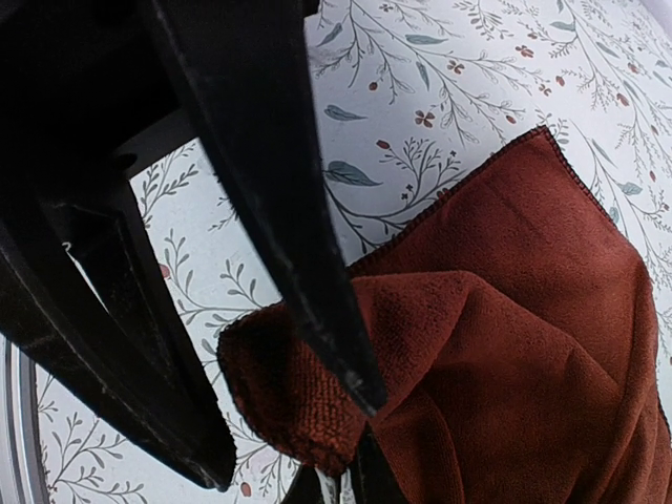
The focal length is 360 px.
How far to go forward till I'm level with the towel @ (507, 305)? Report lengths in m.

About 0.069 m

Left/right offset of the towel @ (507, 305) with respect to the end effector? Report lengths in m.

Right: 0.080 m

